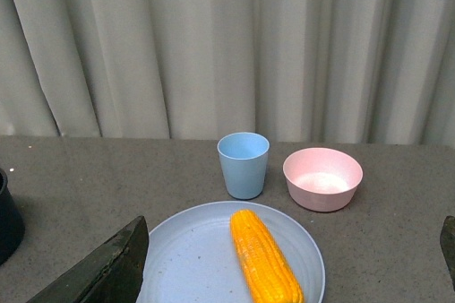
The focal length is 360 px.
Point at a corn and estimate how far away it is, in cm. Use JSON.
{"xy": [273, 286], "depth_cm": 35.9}
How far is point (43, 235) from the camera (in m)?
0.489
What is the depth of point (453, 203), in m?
0.541
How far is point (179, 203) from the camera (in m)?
0.543
